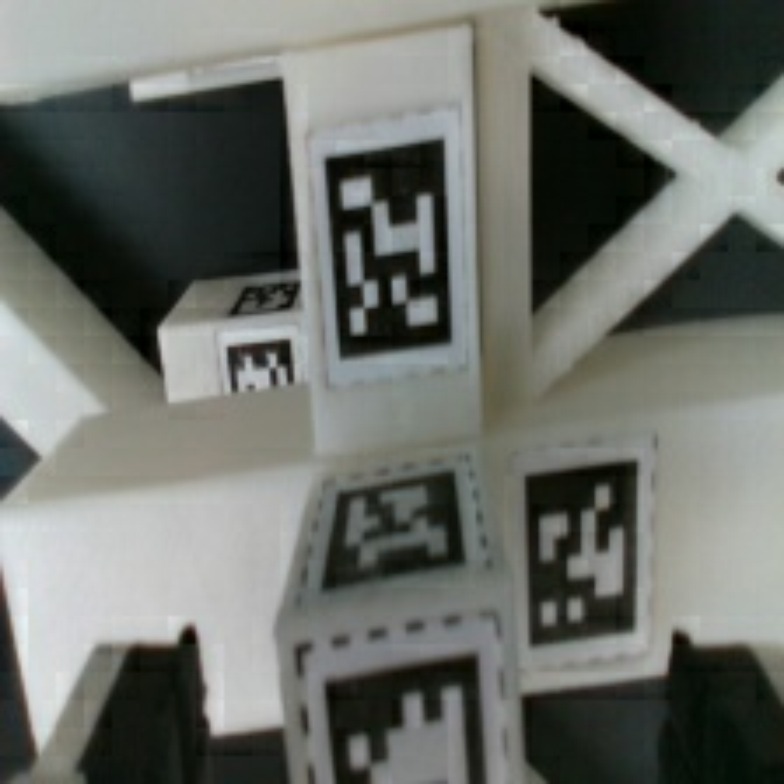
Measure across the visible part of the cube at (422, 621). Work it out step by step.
Real size ≈ 3.0 cm
Edges: (277, 633), (511, 615)
Size in pixels = √((511 − 277)² + (633 − 615)²) = 235 px
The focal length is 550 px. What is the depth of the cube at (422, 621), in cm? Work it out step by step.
Depth = focal length × real size / size in pixels = 550 × 3.0 / 235 = 7.0 cm
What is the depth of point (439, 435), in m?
0.10
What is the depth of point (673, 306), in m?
0.20
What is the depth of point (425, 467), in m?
0.10
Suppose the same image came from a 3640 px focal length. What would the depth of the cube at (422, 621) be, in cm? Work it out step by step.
Depth = focal length × real size / size in pixels = 3640 × 3.0 / 235 = 46.5 cm
